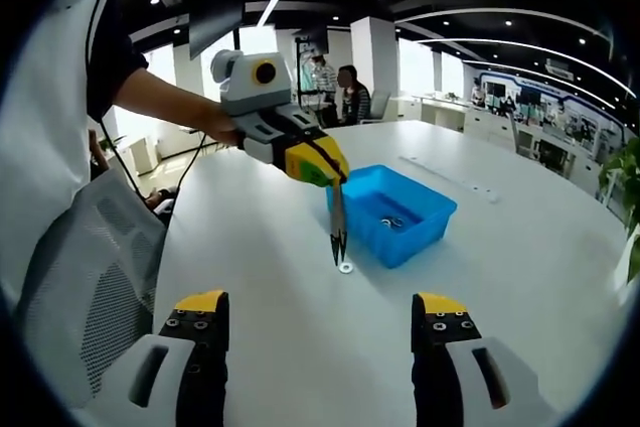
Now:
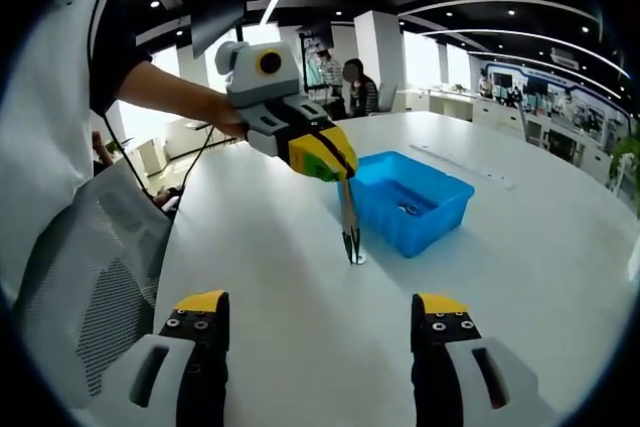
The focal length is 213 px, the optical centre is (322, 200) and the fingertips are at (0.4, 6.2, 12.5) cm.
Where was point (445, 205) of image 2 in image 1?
[429, 220]
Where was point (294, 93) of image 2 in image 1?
[286, 102]
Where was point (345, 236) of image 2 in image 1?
[334, 240]
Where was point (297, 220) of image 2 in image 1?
[285, 227]
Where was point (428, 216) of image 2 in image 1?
[411, 229]
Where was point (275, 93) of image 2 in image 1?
[268, 102]
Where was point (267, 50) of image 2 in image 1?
[262, 61]
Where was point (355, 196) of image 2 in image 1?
[346, 204]
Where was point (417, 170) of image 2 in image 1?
[403, 185]
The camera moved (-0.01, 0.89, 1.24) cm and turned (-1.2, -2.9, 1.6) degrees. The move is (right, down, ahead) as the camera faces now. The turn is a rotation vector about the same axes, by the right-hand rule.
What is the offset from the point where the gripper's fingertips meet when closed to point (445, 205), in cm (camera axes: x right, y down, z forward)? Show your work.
Match in image 1: (429, 220)
Lens distortion: too large to triangulate
Depth ≈ 18.7 cm
Right of the camera ≈ 12.3 cm
Down from the camera ≈ 0.6 cm
From the fingertips = (right, down, depth) − fingertips = (12.3, 0.6, 18.7) − (0.4, 6.2, 12.5) = (11.9, -5.6, 6.2) cm
Would the fingertips close on that exact spot? no
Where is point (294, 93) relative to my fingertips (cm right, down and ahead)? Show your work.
Match in image 1: (286, 102)
Lens distortion: too large to triangulate
Depth ≈ 21.3 cm
Right of the camera ≈ -3.1 cm
Down from the camera ≈ -11.8 cm
From the fingertips = (right, down, depth) − fingertips = (-3.1, -11.8, 21.3) − (0.4, 6.2, 12.5) = (-3.5, -18.0, 8.8) cm
Would the fingertips close on that exact spot? no
